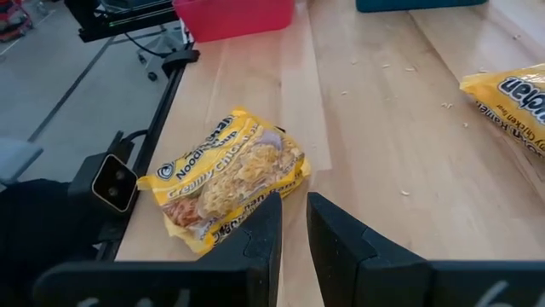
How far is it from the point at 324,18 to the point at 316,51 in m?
0.093

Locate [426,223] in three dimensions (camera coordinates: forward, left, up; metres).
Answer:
(0.201, -0.114, -0.049)

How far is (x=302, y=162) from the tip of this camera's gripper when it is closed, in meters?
0.116

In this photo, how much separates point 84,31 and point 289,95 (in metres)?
0.521

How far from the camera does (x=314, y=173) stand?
0.250 meters

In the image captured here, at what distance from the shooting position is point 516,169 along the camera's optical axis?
0.211 m

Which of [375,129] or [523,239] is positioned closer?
[523,239]

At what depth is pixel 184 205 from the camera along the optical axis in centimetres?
21.8

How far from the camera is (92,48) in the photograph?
277.3 cm

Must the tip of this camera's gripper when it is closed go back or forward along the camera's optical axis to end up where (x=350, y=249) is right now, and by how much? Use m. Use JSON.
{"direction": "back", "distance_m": 0.045}

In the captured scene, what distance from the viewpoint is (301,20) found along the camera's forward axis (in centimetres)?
44.1

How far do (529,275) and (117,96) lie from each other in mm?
2365

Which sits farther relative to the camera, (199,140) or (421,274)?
(199,140)

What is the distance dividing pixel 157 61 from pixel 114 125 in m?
0.745

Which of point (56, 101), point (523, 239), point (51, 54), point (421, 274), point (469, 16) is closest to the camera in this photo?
point (421, 274)

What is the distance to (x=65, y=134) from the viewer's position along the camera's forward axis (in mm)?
1871

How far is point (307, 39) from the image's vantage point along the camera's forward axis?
15.72 inches

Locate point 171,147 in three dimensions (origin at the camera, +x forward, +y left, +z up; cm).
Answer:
(31.6, 11.3, 1.0)

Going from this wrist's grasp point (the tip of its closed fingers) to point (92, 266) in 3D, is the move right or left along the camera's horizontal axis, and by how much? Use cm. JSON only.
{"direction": "left", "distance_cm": 3.3}

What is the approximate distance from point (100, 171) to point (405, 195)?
256 mm

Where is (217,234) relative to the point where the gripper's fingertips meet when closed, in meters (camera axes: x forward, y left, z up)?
(0.098, 0.050, -0.040)

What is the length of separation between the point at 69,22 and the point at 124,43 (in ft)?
4.997

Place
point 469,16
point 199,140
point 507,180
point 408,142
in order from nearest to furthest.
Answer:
1. point 507,180
2. point 408,142
3. point 199,140
4. point 469,16

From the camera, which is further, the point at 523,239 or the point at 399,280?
the point at 523,239

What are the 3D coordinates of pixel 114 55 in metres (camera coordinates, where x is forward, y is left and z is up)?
(2.534, 1.439, 0.924)

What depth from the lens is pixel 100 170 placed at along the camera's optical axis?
0.239 meters

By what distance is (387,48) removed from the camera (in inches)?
13.59
